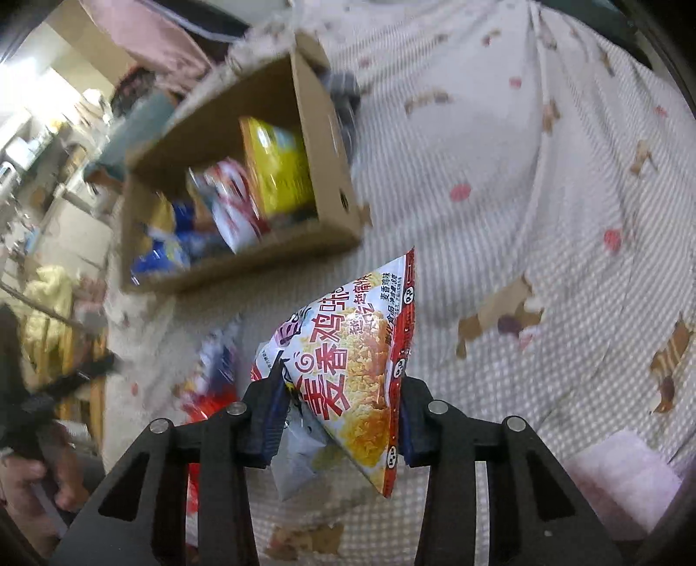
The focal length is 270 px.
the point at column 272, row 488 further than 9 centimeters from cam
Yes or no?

yes

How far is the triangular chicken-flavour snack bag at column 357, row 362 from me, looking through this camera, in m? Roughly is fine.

0.09 meters

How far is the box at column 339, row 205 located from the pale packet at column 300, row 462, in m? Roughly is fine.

0.18 meters

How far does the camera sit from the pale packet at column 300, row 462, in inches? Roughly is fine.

4 inches

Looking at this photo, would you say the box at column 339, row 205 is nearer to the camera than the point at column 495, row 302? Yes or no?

no

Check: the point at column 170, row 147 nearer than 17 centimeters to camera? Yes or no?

no

